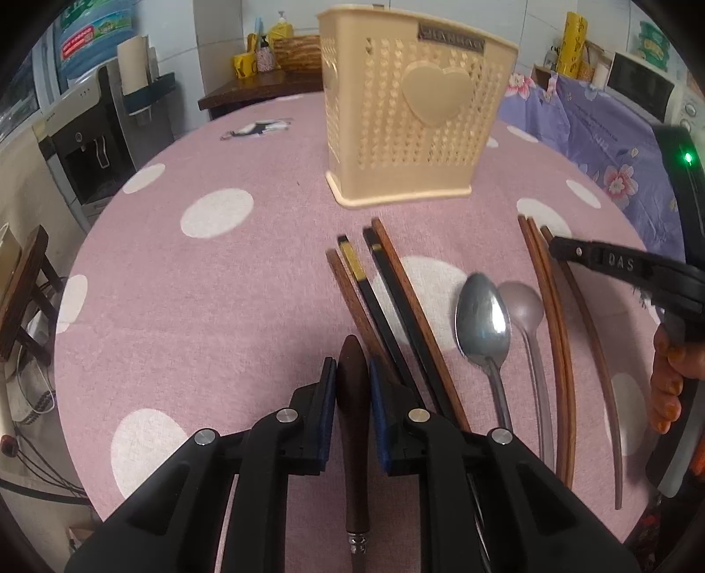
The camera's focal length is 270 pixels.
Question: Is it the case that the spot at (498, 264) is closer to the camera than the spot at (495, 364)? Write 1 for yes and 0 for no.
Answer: 0

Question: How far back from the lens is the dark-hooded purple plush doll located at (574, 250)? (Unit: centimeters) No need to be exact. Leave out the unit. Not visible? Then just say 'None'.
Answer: None

